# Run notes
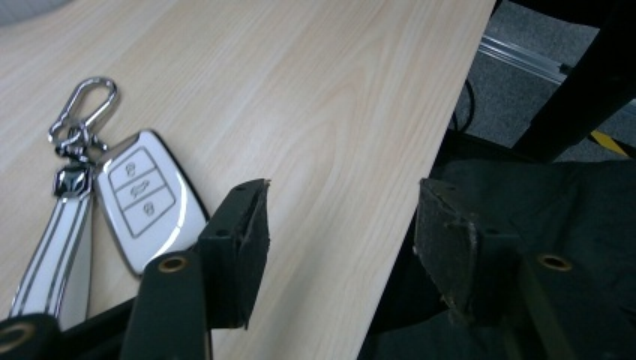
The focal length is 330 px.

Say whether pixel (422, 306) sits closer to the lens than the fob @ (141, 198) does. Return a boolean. false
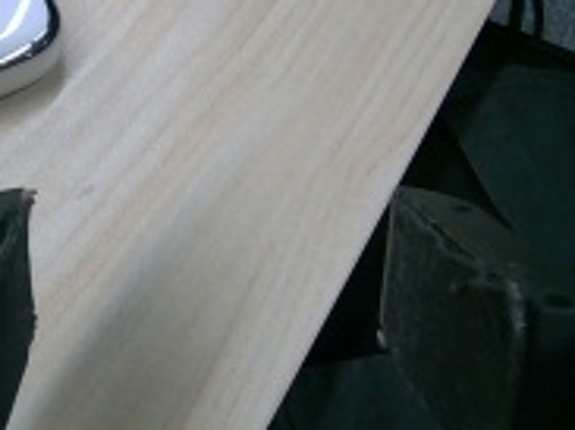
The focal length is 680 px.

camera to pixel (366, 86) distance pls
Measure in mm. 177 mm
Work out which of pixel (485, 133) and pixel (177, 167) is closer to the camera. pixel (177, 167)
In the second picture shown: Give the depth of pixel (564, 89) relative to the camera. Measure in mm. 329 mm
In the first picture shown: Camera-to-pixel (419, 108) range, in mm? 202 mm
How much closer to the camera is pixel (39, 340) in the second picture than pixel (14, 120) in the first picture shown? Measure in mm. 37 mm
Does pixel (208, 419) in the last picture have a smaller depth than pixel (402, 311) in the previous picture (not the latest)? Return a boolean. true
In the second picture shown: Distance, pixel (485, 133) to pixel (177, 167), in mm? 184 mm
